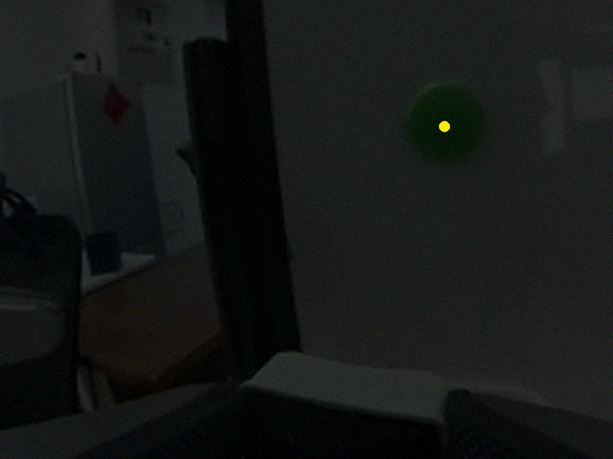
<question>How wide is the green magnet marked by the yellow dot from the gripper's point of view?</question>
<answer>1.4 inches.</answer>
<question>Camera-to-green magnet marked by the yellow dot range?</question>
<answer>6.7 inches.</answer>
